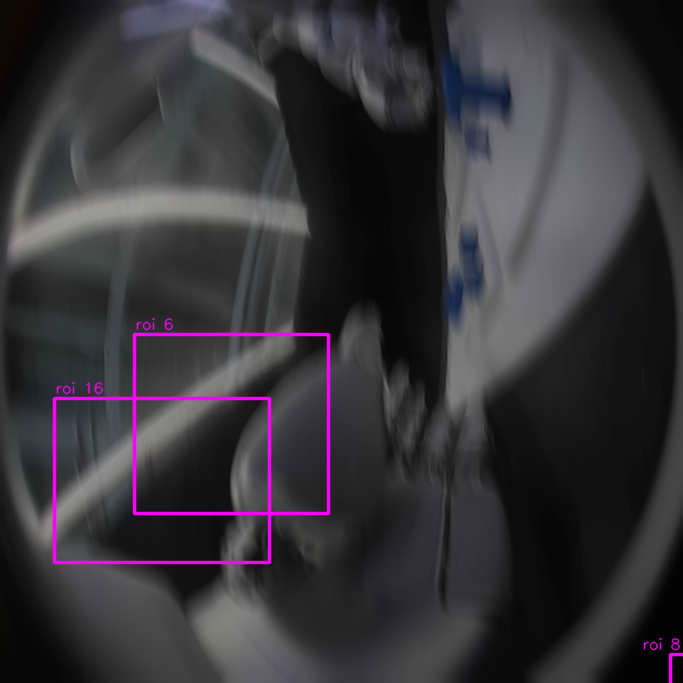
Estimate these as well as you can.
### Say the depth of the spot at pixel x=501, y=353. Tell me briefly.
Roughly 11cm from the viewpoint.

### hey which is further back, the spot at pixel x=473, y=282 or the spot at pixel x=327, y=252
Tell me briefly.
The spot at pixel x=327, y=252 is the more distant one.

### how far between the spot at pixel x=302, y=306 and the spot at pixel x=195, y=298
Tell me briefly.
Roughly 151cm.

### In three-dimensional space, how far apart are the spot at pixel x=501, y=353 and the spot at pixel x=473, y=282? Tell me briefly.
Estimated: 6cm.

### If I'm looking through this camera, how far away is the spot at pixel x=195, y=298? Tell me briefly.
About 199cm.

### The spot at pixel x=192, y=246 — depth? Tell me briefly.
179cm or so.

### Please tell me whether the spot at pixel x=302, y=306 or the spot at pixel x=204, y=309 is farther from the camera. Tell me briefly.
The spot at pixel x=204, y=309, I'd say.

